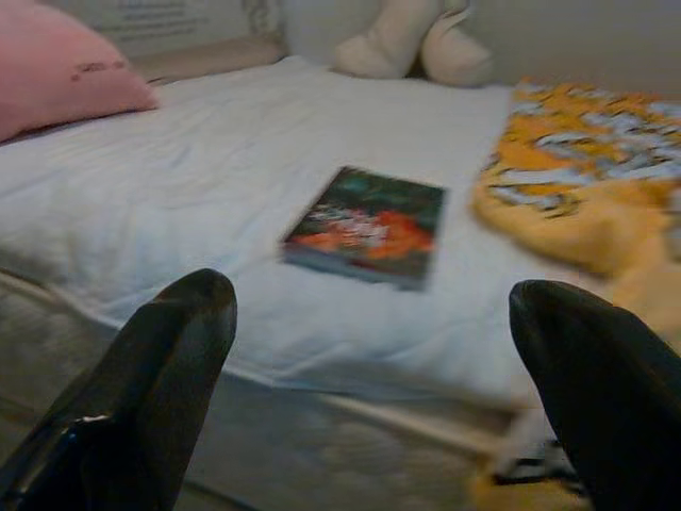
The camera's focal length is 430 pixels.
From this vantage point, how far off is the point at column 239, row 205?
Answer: 509 mm
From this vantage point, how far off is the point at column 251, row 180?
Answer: 569 mm
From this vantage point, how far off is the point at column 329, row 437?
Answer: 427 mm
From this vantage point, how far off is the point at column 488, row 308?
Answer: 388 mm
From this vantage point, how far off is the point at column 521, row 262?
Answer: 428 mm
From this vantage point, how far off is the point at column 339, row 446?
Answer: 428 mm
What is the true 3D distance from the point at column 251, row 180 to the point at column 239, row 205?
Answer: 72 mm
